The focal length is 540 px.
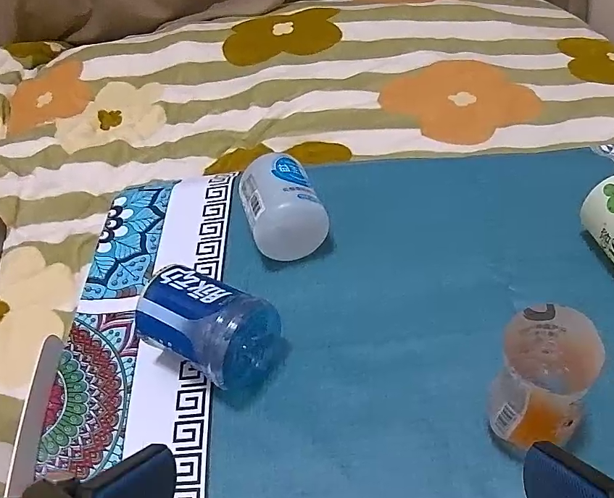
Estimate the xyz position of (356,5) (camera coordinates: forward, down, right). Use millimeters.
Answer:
(1252, -613, 111)

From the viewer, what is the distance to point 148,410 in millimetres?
368

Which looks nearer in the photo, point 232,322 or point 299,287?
point 232,322

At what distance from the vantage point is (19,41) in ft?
4.67

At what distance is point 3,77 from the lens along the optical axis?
1.29m

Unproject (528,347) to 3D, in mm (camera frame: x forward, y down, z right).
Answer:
(270, 51, 119)

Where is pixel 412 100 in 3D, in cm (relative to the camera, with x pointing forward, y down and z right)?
(95.0, -27.4, 18.6)

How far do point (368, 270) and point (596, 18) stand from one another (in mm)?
1405

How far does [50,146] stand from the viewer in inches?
40.01

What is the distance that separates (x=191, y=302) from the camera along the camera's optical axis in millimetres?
352

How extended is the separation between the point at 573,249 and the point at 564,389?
0.21m

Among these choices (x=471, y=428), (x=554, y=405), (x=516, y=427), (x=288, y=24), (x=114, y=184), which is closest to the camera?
(x=554, y=405)

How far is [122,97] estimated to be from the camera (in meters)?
1.12

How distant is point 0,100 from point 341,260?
1.20 metres

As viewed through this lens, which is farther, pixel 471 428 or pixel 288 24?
pixel 288 24

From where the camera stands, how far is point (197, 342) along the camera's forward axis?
1.113 feet

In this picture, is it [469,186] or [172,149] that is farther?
[172,149]

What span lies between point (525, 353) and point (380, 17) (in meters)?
1.09

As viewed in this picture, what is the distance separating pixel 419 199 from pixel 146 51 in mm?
970

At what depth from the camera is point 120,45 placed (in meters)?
1.25

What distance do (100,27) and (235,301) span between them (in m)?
1.46

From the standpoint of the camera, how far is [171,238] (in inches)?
19.35

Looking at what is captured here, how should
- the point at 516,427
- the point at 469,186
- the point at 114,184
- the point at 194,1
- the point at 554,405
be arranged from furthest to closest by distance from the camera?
the point at 194,1, the point at 114,184, the point at 469,186, the point at 516,427, the point at 554,405
